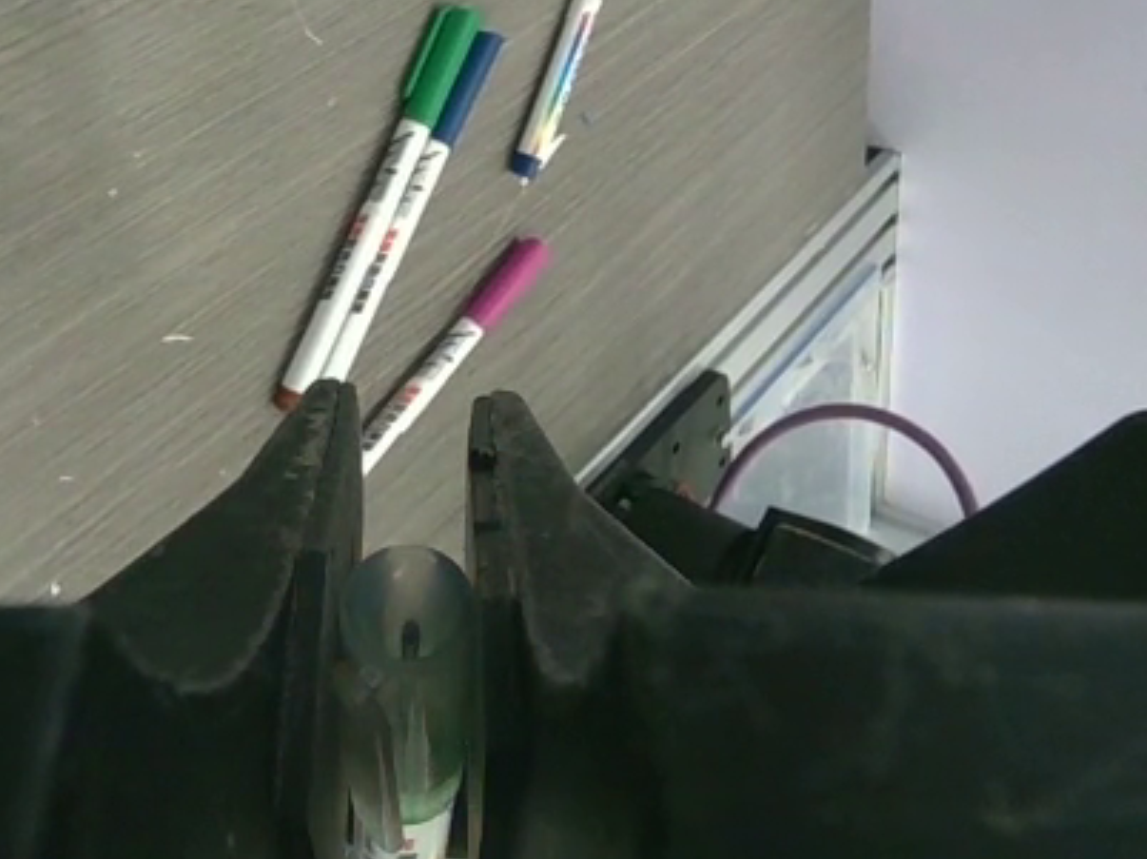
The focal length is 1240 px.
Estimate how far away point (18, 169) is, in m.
0.299
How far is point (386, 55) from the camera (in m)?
0.384
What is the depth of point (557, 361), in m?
0.509
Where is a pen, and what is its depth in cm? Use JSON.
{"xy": [534, 144], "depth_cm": 44.2}
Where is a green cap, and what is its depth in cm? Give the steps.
Location: (452, 24)
Edges: (414, 118), (462, 5)
Apparent span = sqrt((462 - 414)^2 + (118 - 5)^2) = 123 px
True span ≈ 3.9 cm
Distance from the camera = focal length * true span / apparent span = 1240 * 3.9 / 123 = 39.3 cm
